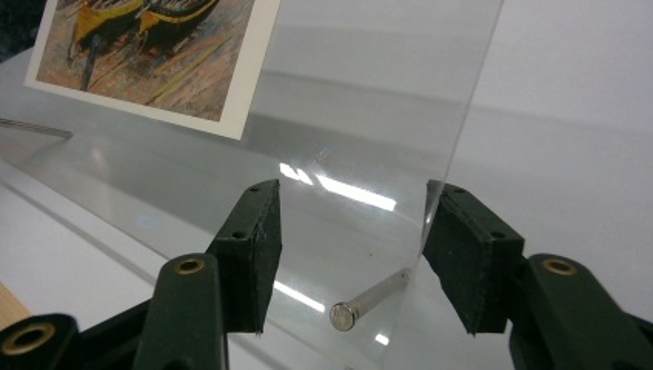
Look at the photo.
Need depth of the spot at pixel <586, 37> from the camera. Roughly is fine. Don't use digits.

Two hundred forty millimetres.

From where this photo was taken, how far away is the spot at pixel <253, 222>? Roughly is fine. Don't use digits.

Eighty-one millimetres.

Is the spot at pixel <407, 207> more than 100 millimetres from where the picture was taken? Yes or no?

Yes.

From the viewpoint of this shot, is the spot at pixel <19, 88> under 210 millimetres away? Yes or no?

No.

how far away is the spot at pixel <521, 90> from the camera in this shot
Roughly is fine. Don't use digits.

Two hundred eighteen millimetres.

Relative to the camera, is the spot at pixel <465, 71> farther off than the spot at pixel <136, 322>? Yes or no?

Yes.

